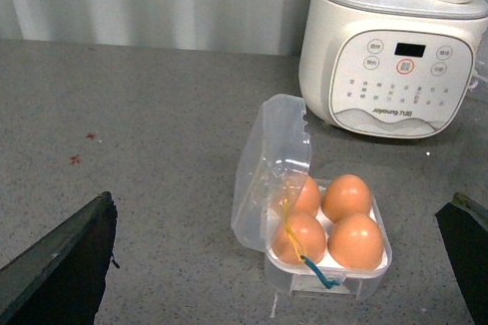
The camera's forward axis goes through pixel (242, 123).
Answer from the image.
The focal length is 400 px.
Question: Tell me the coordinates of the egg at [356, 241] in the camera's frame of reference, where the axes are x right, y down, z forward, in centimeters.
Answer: (8.7, 9.0, 30.2)

